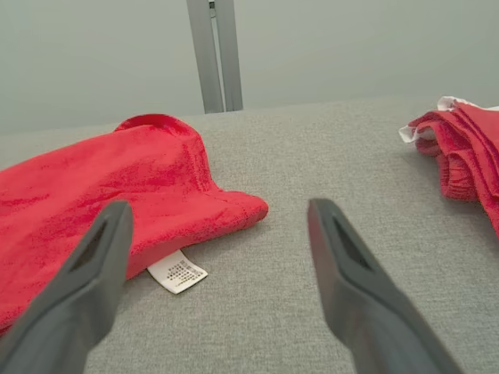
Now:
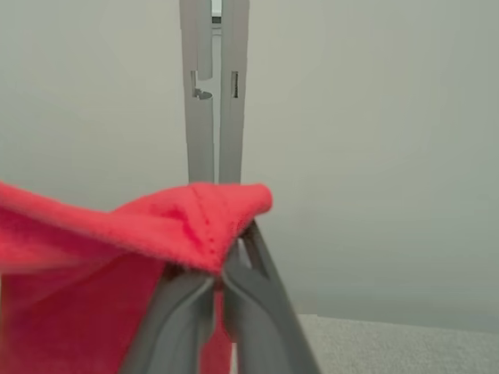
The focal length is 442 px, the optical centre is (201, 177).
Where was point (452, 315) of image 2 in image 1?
hidden
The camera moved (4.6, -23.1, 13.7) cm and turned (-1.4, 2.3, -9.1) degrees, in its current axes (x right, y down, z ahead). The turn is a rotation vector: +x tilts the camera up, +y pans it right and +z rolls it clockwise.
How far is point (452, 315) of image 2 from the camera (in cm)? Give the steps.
In image 1: hidden, so can't triangulate
Depth ≈ 71.7 cm
